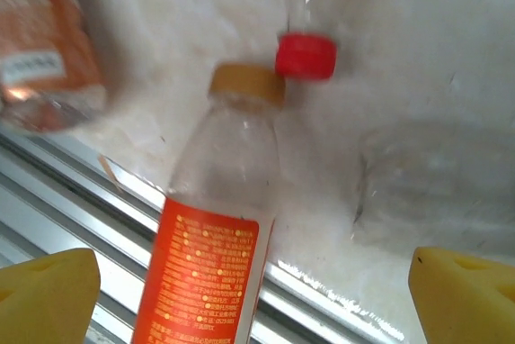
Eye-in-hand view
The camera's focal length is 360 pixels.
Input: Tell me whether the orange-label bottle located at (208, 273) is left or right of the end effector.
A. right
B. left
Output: B.
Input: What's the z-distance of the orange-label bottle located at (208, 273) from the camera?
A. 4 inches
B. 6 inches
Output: B.
